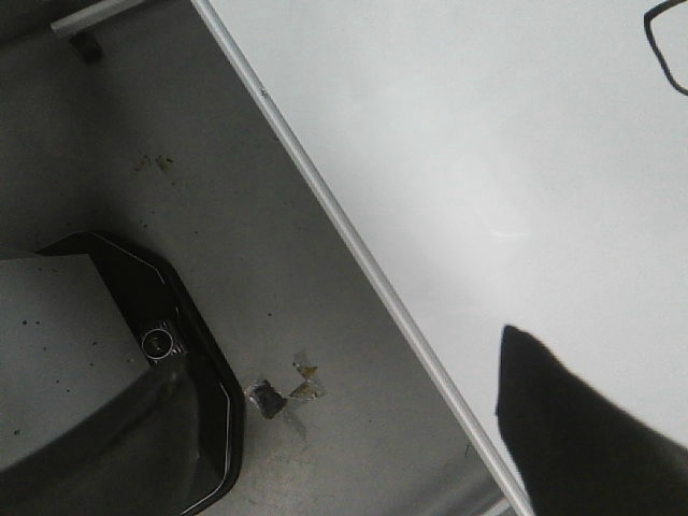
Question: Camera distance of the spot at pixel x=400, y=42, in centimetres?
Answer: The depth is 34.8 centimetres.

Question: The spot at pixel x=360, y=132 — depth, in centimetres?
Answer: Roughly 39.5 centimetres.

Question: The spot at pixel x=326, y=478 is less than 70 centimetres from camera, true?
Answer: no

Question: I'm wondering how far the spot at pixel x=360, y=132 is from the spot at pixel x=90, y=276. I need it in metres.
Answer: approx 0.620 metres

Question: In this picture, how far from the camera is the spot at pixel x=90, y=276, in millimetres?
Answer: The camera is 841 millimetres from the spot at pixel x=90, y=276.

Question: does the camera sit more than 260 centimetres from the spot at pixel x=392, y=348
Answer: no

